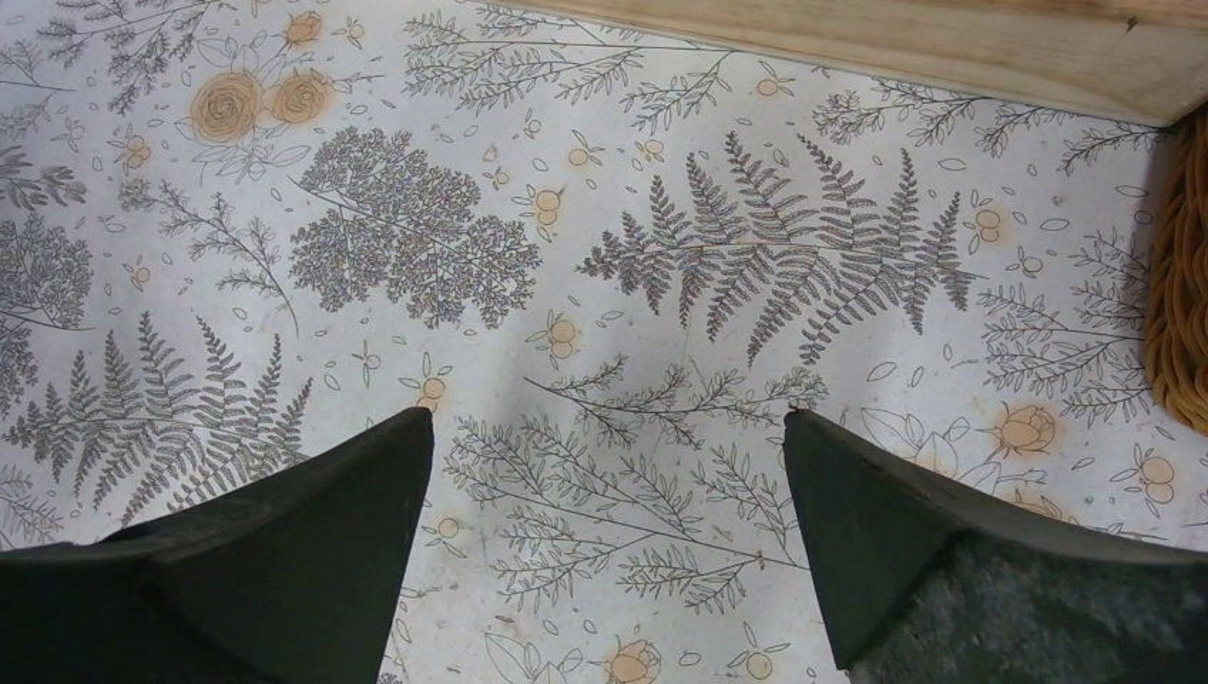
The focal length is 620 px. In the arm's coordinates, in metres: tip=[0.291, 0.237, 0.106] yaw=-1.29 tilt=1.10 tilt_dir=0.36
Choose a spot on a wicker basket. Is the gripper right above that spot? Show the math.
Wicker basket: at (1175, 327)
Spot straight below the gripper: (646, 445)
Error right in the image ≈ 0.185 m
Error up in the image ≈ 0.038 m
Image right, in the arm's axes = (cos(yaw), sin(yaw)) = (cos(-1.29), sin(-1.29)) = (0.277, -0.961)
Image up, in the arm's axes = (-sin(yaw), cos(yaw)) = (0.961, 0.277)
Move = error right * image right + error up * image up = 0.185 * (0.277, -0.961) + 0.038 * (0.961, 0.277) = (0.088, -0.167) m
New position = tip + move = (0.291, 0.237) + (0.088, -0.167) = (0.379, 0.070) m
Length of the move = sqrt(0.088^2 + (-0.167)^2) = 0.189 m
Lined up (within 0.02 m)? 0.189 >= 0.02, so no
